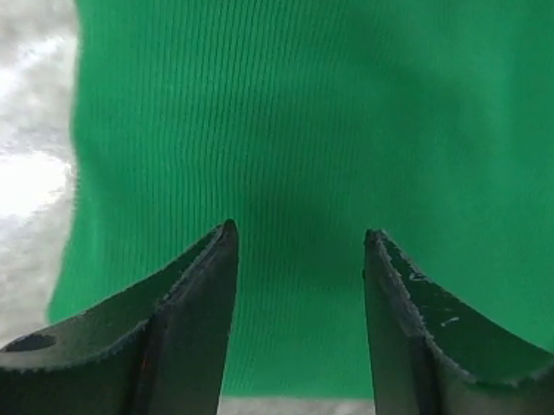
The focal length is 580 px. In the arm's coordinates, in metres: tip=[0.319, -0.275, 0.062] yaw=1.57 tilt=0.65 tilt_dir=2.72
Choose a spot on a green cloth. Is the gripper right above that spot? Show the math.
Green cloth: at (340, 43)
Spot straight below the gripper: (271, 196)
Error right in the image: about 0.021 m
Error up in the image: about 0.047 m
Image right, in the arm's axes = (cos(yaw), sin(yaw)) = (cos(1.57), sin(1.57)) = (0.001, 1.000)
Image up, in the arm's axes = (-sin(yaw), cos(yaw)) = (-1.000, 0.001)
Move = error right * image right + error up * image up = 0.021 * (0.001, 1.000) + 0.047 * (-1.000, 0.001) = (-0.047, 0.021) m
Goal = tip + move = (0.319, -0.275) + (-0.047, 0.021) = (0.272, -0.254) m
Distance to move = sqrt((-0.047)^2 + 0.021^2) = 0.051 m
Lined up (within 0.02 m)? 0.051 >= 0.02, so no
